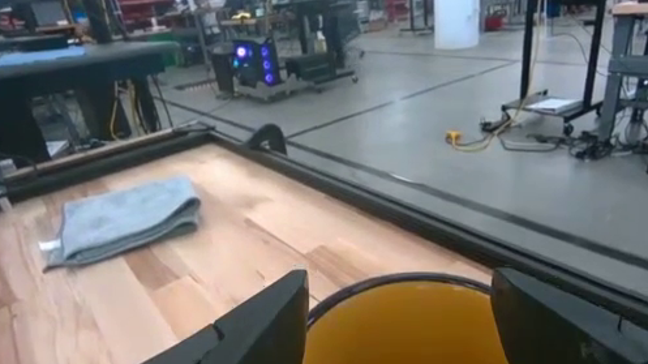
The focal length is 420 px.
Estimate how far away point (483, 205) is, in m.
2.222
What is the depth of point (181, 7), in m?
4.868
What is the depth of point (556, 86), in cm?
356.2
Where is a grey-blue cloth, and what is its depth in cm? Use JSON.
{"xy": [116, 221], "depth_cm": 48.0}
